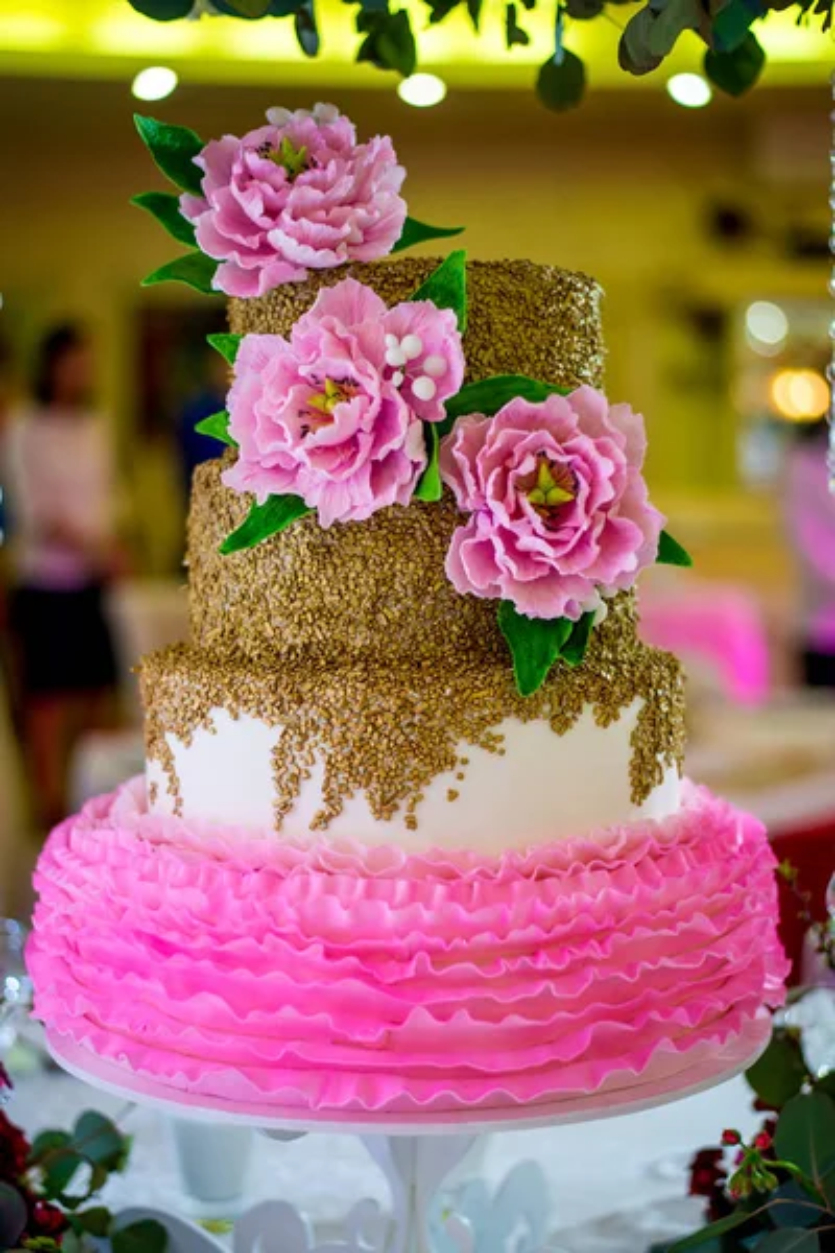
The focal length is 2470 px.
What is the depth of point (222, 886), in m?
1.05
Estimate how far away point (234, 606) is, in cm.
115.4
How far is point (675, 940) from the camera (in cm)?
106.6
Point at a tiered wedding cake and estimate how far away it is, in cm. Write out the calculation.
Location: (406, 700)
Endpoints: (339, 115), (431, 1109)
Size in the image = sqrt((431 - 339)**2 + (1109 - 115)**2) = 998 px
Actual size ~ 43.8 cm
Distance from the camera = focal length * actual size / size in the image = 2470 * 43.8 / 998 = 108.4 cm
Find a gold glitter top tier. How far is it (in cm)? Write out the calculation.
Location: (497, 312)
Endpoints: (234, 299), (598, 328)
Size in the image = sqrt((598 - 234)**2 + (328 - 299)**2) = 365 px
Actual size ~ 16.7 cm
Distance from the camera = focal length * actual size / size in the image = 2470 * 16.7 / 365 = 113.0 cm
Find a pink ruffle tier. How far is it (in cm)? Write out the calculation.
Location: (399, 961)
Endpoints: (30, 961), (781, 955)
Size in the image = sqrt((781 - 30)**2 + (961 - 955)**2) = 751 px
Actual size ~ 31.7 cm
Distance from the camera = focal length * actual size / size in the image = 2470 * 31.7 / 751 = 104.3 cm
